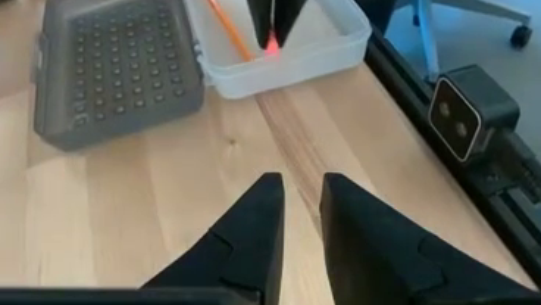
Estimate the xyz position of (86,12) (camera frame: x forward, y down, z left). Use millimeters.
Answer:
(493, -150, 198)

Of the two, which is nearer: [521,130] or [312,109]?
[312,109]

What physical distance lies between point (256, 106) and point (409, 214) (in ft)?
0.478

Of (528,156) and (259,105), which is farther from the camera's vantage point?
(259,105)

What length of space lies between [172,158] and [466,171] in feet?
0.674

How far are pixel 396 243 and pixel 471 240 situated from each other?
0.787ft

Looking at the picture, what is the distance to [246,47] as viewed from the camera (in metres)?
0.427

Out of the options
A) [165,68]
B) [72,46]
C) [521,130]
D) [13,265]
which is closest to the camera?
[13,265]

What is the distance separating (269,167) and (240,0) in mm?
215

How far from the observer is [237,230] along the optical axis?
0.255 ft

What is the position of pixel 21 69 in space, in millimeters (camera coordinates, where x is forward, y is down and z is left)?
(455, -81, 246)

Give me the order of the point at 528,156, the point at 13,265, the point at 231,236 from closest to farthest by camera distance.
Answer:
the point at 231,236 < the point at 528,156 < the point at 13,265

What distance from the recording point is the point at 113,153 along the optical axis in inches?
14.47

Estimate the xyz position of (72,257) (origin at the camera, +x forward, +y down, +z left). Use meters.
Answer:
(0.316, 0.069, 0.131)

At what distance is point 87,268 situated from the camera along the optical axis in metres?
0.309

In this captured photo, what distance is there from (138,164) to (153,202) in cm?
3.9

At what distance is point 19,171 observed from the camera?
0.370 metres

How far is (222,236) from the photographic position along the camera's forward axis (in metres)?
0.075

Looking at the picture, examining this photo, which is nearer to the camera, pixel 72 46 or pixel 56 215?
pixel 56 215

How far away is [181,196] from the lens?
0.336 metres

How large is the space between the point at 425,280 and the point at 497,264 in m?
0.245

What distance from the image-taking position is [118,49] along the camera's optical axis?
44.1 cm

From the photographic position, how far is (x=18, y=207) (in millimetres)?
348
